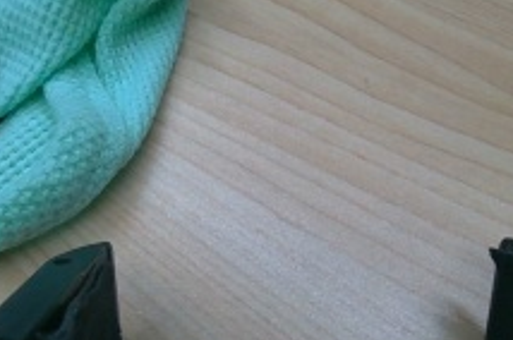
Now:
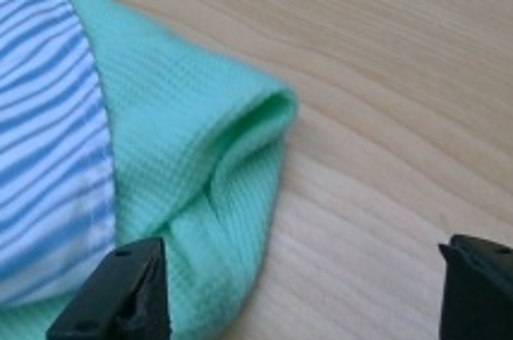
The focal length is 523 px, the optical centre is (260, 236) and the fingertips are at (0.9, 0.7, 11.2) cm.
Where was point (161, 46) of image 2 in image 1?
out of view
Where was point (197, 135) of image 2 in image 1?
out of view
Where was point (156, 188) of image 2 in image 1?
[24, 43]
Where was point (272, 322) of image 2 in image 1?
[162, 192]
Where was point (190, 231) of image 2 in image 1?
[65, 91]
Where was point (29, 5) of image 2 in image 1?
out of view
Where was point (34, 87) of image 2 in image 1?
out of view
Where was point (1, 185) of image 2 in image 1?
out of view
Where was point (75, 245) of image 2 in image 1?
out of view
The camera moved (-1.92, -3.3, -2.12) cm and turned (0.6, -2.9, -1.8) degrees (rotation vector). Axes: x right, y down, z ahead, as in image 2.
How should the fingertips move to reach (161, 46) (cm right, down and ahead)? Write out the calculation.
Same point in image 1: out of view, so can't triangulate
Depth by eye ≈ 16.7 cm
Right of the camera = (x - centre x) · depth / focal length = (161 - 260) · 16.7 / 523 = -3.2 cm
Down from the camera = (y - centre y) · depth / focal length = (46 - 236) · 16.7 / 523 = -6.1 cm
Offset = (right, down, depth) - fingertips = (-3.2, -6.1, 16.7) - (0.9, 0.7, 11.2) = (-4.1, -6.8, 5.5) cm
Between the fingers? no
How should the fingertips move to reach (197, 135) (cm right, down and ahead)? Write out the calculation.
Same point in image 1: out of view, so can't triangulate
Depth by eye ≈ 14.7 cm
Right of the camera = (x - centre x) · depth / focal length = (197 - 260) · 14.7 / 523 = -1.8 cm
Down from the camera = (y - centre y) · depth / focal length = (135 - 236) · 14.7 / 523 = -2.8 cm
Offset = (right, down, depth) - fingertips = (-1.8, -2.8, 14.7) - (0.9, 0.7, 11.2) = (-2.7, -3.5, 3.5) cm
Between the fingers? no
